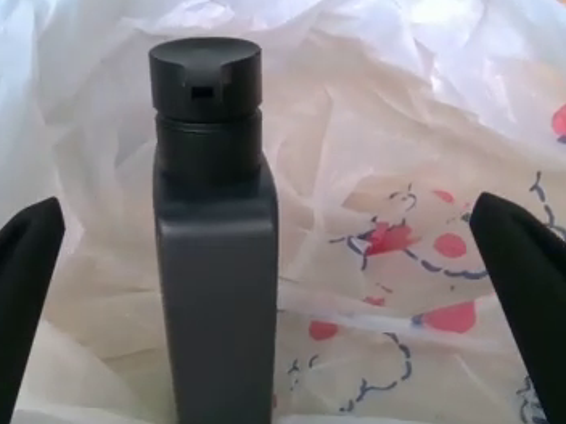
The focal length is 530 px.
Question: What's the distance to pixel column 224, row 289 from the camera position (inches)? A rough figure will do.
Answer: 6

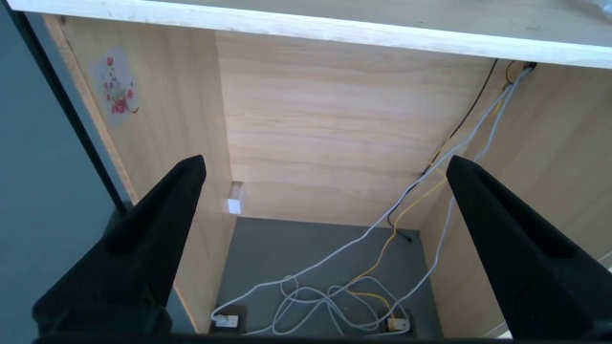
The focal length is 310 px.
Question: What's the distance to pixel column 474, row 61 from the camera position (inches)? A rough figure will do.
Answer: 31

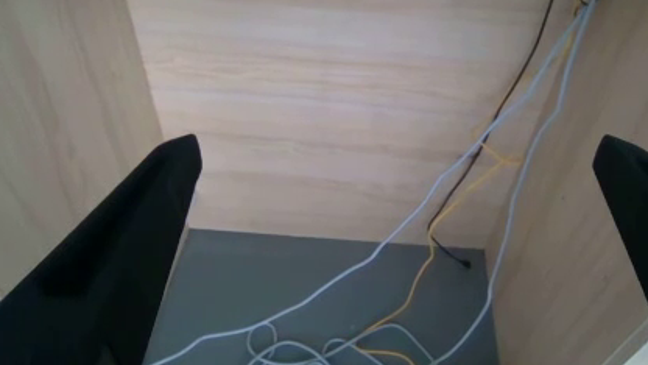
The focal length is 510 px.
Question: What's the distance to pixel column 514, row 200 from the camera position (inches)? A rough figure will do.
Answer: 41

